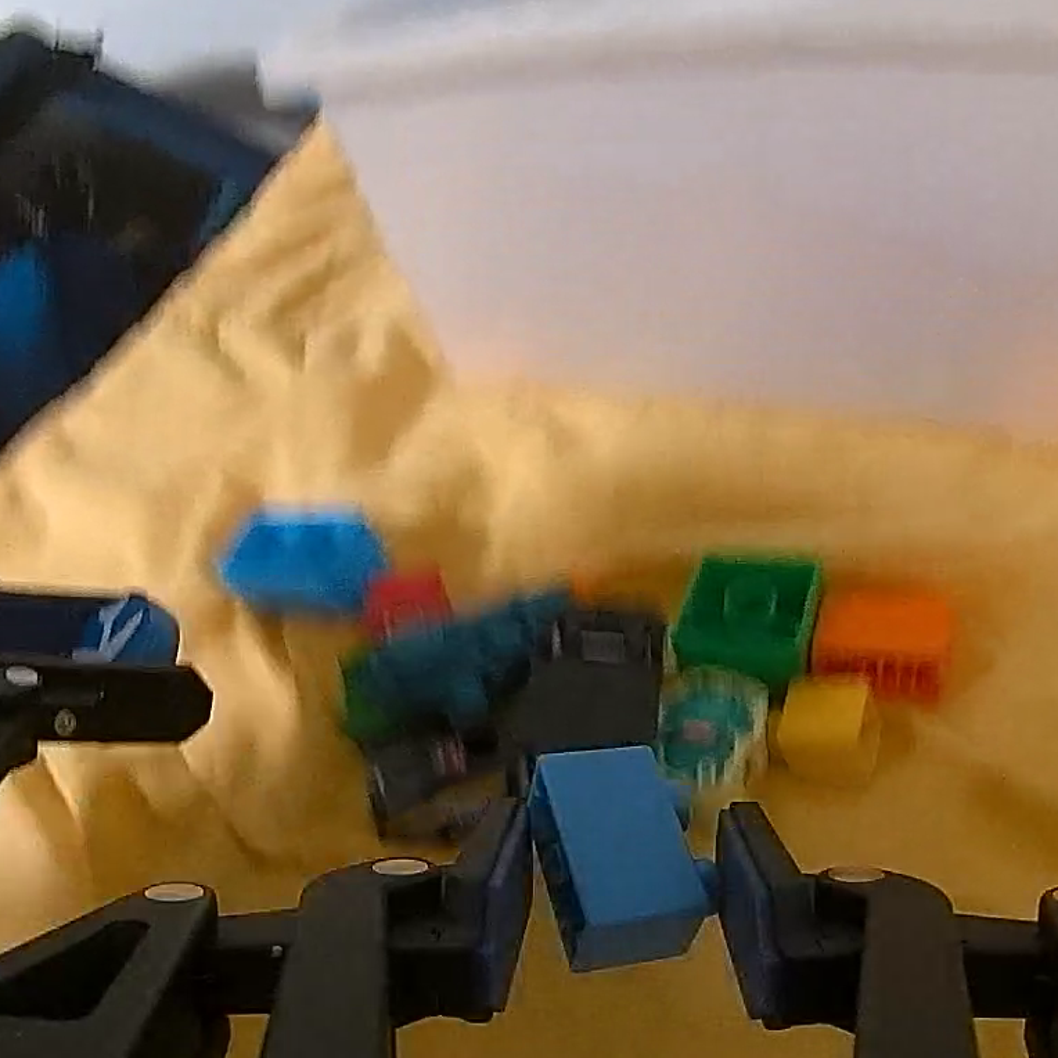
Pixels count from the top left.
Input: Do you know how wide the orange box is?
(a) 0.03 metres
(b) 0.07 metres
Output: (a)
Input: What's the depth of the orange box in this frame?
(a) 0.24 metres
(b) 0.15 metres
Output: (a)
